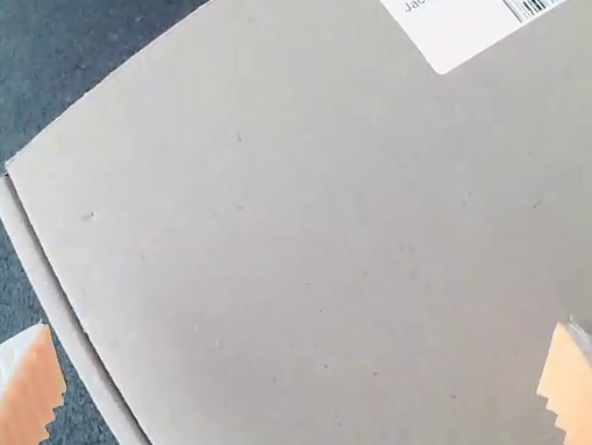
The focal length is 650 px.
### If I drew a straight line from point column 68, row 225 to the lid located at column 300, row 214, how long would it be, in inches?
2.1 inches

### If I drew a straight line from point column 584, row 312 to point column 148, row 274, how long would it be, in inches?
3.5 inches

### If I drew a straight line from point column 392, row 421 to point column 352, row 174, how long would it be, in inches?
1.9 inches

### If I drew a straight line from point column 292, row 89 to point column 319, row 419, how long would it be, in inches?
2.6 inches

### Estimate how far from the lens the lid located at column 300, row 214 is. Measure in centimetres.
12.5 centimetres

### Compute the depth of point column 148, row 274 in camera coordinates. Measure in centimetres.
12.9 centimetres

